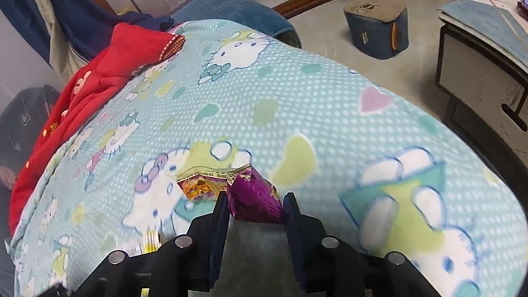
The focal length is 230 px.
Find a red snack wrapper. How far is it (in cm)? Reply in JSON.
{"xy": [253, 200], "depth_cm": 11.3}
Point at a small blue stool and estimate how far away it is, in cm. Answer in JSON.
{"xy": [377, 20], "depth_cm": 77.8}
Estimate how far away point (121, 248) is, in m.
0.16
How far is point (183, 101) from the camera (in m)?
0.25
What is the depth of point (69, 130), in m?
0.38
